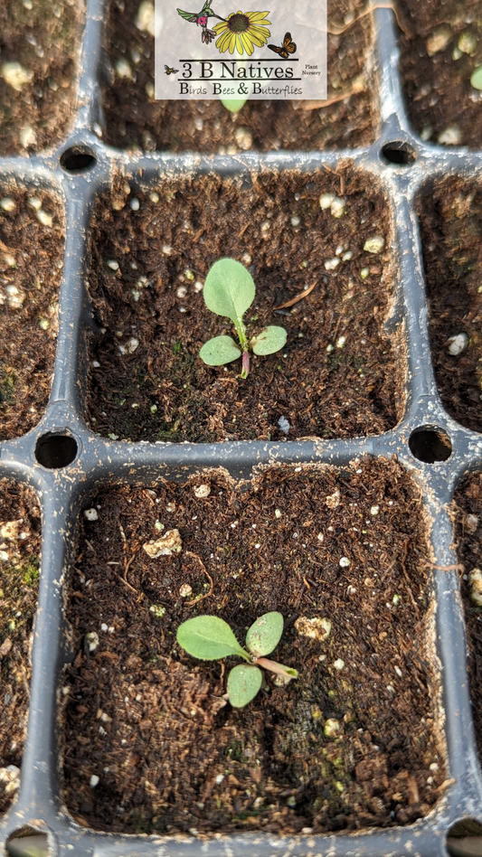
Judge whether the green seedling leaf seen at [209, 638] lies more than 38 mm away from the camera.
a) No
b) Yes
b
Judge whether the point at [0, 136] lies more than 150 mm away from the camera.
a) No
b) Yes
a
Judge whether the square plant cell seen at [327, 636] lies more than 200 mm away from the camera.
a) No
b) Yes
a
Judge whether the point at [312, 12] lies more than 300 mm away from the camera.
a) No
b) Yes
a
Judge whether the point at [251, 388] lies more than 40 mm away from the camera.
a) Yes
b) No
a
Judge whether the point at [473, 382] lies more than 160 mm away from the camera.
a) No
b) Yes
a
